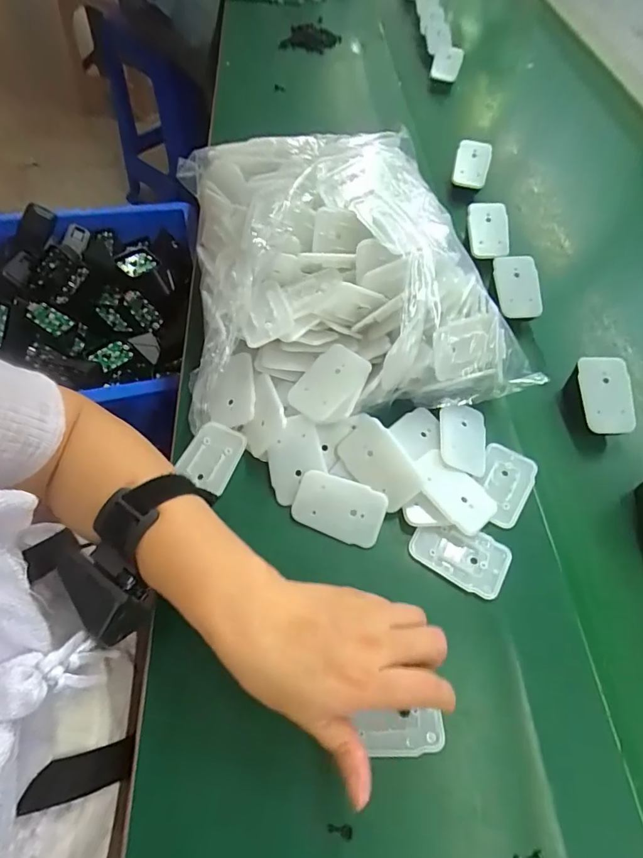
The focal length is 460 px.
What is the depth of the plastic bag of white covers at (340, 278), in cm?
42.9
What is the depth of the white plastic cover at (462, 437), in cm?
39.2
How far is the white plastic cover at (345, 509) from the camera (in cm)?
35.7
